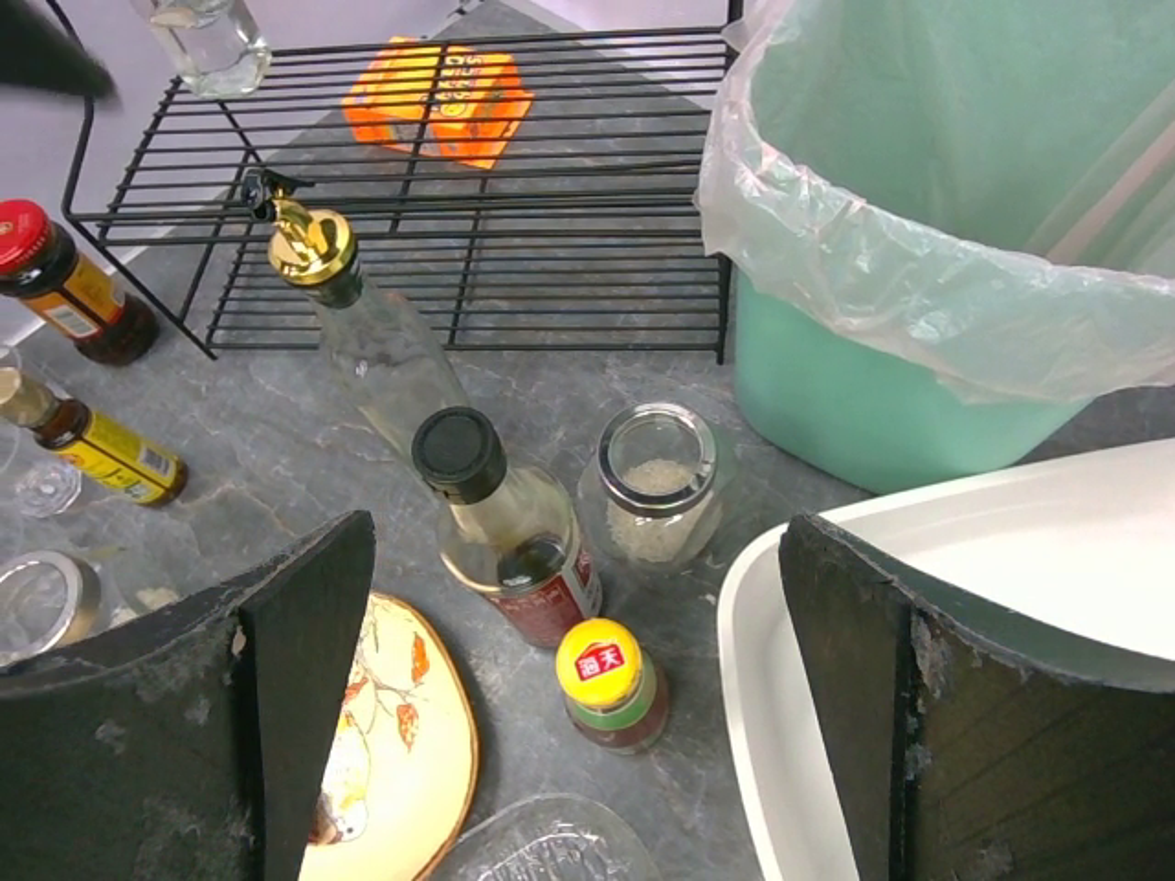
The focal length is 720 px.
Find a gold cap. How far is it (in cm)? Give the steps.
Pixel: (313, 246)
Edge pixels: (273, 240), (355, 246)
Size in pixels = √((355 - 273)² + (246 - 240)²) = 82 px
Physical size ≈ 3.3 cm
Distance from the camera = focal length × physical size / size in pixels = 720 × 3.3 / 82 = 29.0 cm
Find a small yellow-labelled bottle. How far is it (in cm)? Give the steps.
Pixel: (133, 467)
Edge pixels: (72, 464), (100, 414)
Size in pixels = √((100 - 72)² + (464 - 414)²) = 57 px
Physical size ≈ 3.8 cm
Distance from the camera = focal length × physical size / size in pixels = 720 × 3.8 / 57 = 48.0 cm
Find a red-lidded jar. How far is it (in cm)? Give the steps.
Pixel: (46, 274)
Edge pixels: (39, 316), (88, 259)
Size in pixels = √((88 - 39)² + (316 - 259)²) = 75 px
Physical size ≈ 5.7 cm
Distance from the camera = focal length × physical size / size in pixels = 720 × 5.7 / 75 = 54.7 cm
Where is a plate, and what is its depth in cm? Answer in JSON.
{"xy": [1038, 540], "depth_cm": 45.4}
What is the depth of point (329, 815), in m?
0.428
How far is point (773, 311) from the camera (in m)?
0.369
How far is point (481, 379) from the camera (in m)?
0.565
